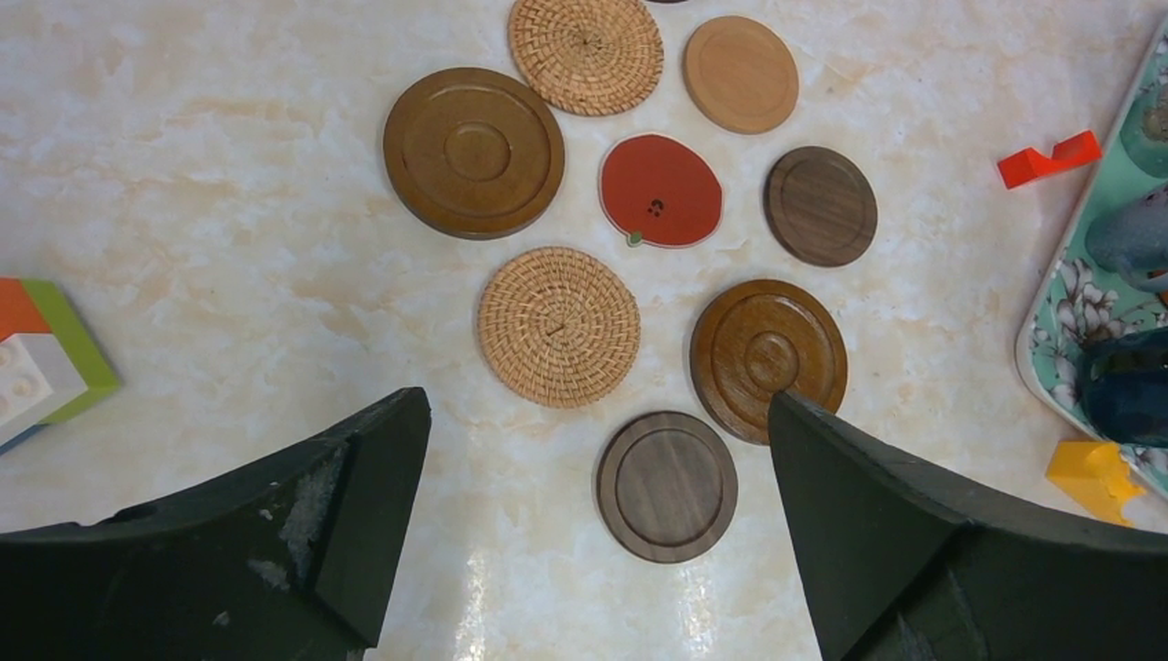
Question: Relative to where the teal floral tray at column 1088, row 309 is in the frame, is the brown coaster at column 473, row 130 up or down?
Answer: up

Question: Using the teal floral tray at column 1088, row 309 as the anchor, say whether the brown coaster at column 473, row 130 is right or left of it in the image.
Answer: left

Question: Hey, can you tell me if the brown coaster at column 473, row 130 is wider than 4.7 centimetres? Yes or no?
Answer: yes

